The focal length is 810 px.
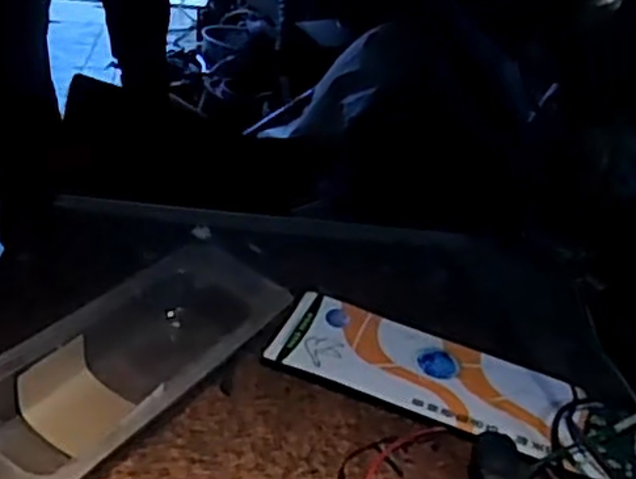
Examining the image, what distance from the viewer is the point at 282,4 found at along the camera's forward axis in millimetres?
2365

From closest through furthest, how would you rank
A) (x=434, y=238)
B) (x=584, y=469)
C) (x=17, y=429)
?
(x=17, y=429)
(x=584, y=469)
(x=434, y=238)

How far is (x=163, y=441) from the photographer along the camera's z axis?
46.3 cm

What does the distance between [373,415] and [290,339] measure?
8.0cm

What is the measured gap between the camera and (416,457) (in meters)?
0.482

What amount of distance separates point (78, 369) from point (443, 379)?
9.24 inches

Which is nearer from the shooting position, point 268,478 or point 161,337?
point 268,478

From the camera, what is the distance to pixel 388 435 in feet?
1.620

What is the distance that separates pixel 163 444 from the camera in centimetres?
46.1

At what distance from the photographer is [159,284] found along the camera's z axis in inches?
21.07

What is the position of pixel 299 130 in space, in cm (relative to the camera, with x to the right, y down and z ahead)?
(-4.3, -25.1, 185.7)

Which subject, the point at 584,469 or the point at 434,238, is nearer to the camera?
the point at 584,469

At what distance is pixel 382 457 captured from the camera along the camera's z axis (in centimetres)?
47.7

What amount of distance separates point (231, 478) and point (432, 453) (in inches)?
4.73

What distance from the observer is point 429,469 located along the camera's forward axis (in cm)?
47.7

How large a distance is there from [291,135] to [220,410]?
139.7 centimetres

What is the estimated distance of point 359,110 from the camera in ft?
5.685

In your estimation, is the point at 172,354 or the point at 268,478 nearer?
the point at 268,478

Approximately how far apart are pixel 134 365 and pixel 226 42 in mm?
2420

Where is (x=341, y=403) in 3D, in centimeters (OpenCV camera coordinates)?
(1.4, 10.1, 51.0)

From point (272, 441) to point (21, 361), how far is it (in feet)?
0.488

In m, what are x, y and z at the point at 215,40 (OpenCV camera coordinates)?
(-0.362, -0.705, 2.828)

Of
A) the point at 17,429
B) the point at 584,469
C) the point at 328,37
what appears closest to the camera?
the point at 17,429
